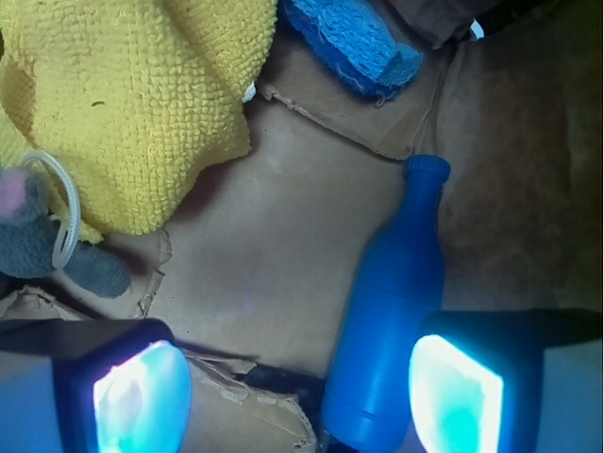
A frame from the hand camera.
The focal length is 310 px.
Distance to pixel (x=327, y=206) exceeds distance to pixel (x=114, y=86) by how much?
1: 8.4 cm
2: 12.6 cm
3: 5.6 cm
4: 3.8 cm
3
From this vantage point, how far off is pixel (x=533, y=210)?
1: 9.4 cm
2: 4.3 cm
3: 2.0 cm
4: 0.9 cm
1
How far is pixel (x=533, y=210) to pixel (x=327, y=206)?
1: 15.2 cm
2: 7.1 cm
2
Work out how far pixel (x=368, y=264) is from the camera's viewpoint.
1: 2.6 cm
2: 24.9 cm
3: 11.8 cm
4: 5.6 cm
3
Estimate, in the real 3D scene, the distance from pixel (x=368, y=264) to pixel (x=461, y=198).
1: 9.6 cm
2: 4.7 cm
2
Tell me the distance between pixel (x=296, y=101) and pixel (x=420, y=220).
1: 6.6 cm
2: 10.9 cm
1
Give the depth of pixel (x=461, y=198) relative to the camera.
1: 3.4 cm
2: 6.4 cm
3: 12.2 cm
3
